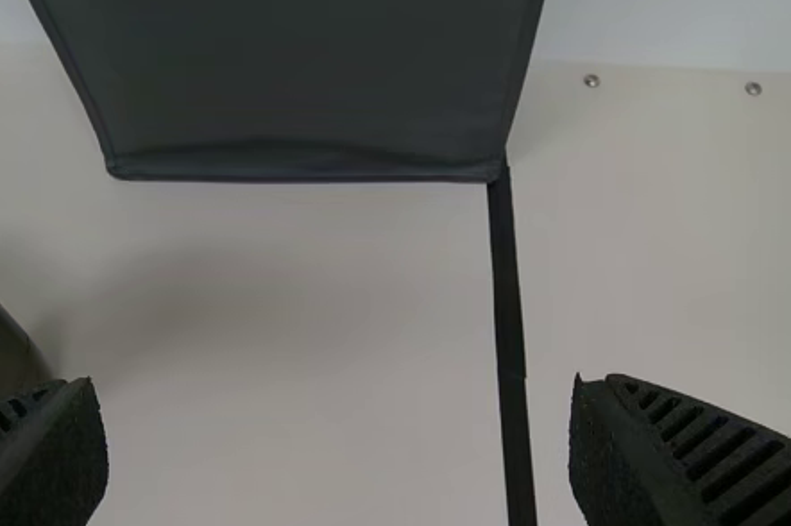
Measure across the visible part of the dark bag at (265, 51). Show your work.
Physical span ~ 28.8 cm
Edge pixels: (59, 51), (528, 51)
Span in pixels = 528 - 59 = 469 px
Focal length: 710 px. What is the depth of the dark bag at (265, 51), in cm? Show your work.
Depth = focal length * physical span / span in pixels = 710 * 28.8 / 469 = 43.6 cm
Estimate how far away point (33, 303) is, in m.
0.479
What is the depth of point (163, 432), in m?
0.445
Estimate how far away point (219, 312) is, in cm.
48.2
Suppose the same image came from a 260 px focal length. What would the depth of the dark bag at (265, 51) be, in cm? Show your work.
Depth = focal length * physical span / span in pixels = 260 * 28.8 / 469 = 16.0 cm
